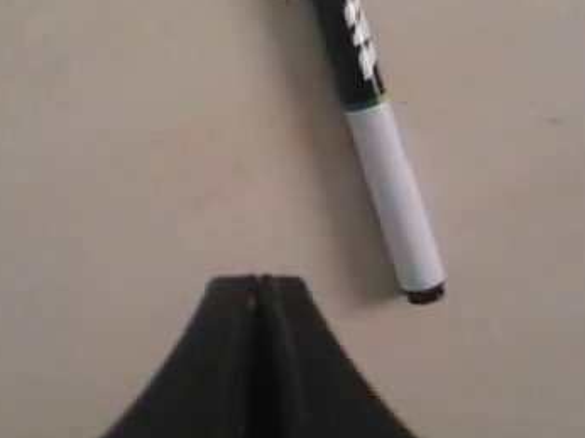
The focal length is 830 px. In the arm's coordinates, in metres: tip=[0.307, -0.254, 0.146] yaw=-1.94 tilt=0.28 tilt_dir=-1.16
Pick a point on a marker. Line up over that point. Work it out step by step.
Marker: at (360, 85)
Spot straight below the gripper: (161, 135)
Offset right in the image ≈ 0.065 m
Offset up in the image ≈ 0.017 m
Image right, in the arm's axes = (cos(yaw), sin(yaw)) = (cos(-1.94), sin(-1.94)) = (-0.361, -0.933)
Image up, in the arm's axes = (-sin(yaw), cos(yaw)) = (0.933, -0.361)
Move = offset right × image right + offset up × image up = 0.065 × (-0.361, -0.933) + 0.017 × (0.933, -0.361) = (-0.008, -0.067) m
New position = tip + move = (0.307, -0.254) + (-0.008, -0.067) = (0.299, -0.321) m
Length of the move = √((-0.008)² + (-0.067)²) = 0.067 m
Lined up already (within 0.02 m)? 0.067 ≥ 0.02, so no
